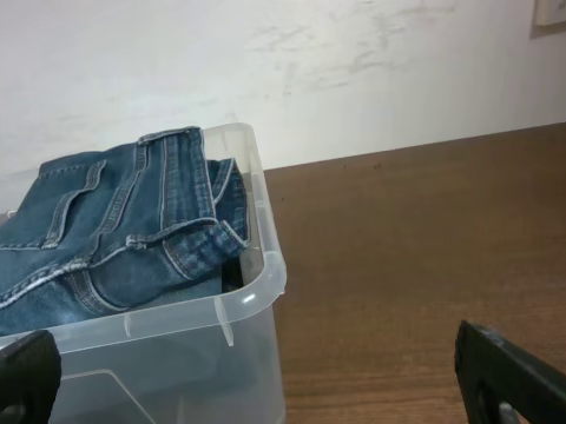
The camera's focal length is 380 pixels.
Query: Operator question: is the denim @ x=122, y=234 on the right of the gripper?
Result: Nope
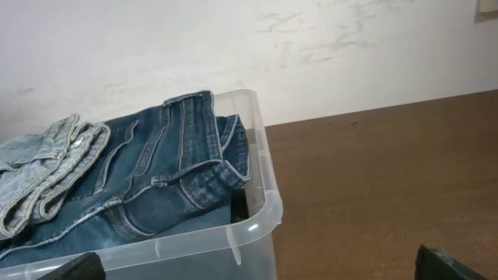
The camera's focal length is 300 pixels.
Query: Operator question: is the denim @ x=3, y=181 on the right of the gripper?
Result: Nope
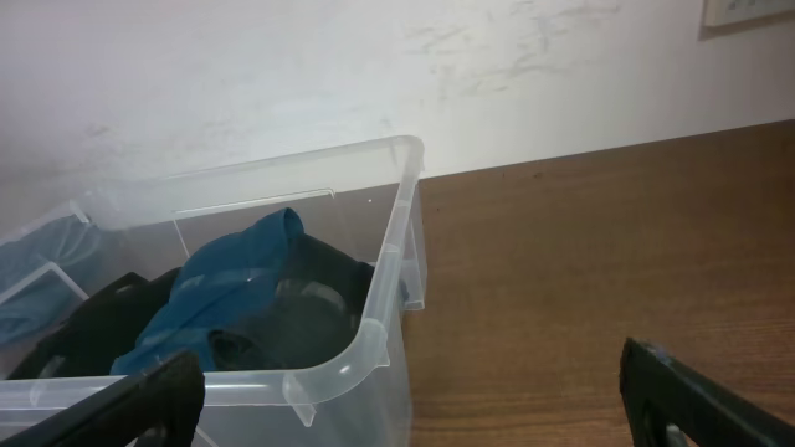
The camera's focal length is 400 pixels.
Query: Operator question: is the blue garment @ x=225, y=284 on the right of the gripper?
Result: Nope
